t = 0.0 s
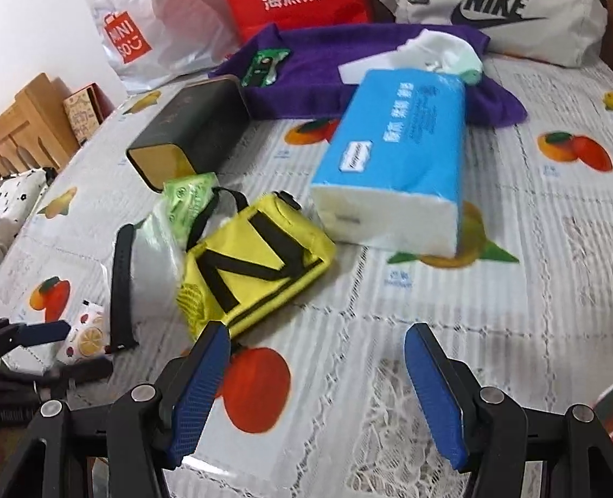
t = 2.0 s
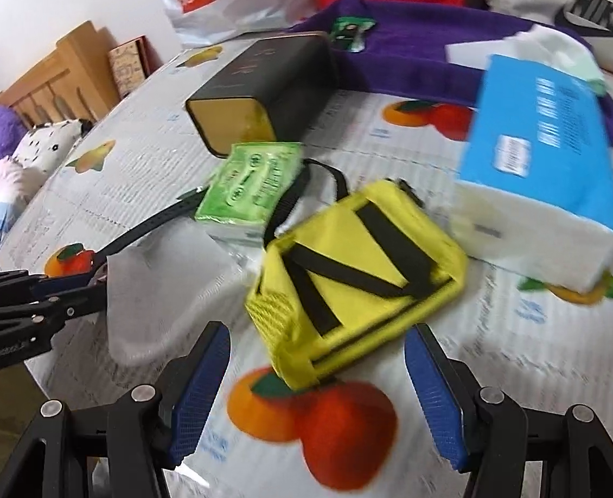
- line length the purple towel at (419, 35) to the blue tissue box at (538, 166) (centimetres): 32.1
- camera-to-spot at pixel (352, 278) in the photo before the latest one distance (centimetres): 21.1
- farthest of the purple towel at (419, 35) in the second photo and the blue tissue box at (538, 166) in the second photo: purple towel
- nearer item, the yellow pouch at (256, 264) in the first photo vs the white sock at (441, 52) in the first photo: yellow pouch
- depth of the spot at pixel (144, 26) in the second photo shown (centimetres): 66.8
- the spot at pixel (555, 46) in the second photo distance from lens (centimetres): 20.4
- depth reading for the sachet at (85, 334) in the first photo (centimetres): 23.5
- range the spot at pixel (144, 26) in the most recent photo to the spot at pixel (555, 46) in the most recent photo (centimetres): 91.0
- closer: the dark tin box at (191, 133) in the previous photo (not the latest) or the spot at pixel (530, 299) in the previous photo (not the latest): spot at pixel (530, 299) in the previous photo (not the latest)
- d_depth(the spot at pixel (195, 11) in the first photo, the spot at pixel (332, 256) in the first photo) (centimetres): 23.2
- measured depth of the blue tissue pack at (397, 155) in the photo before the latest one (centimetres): 18.4
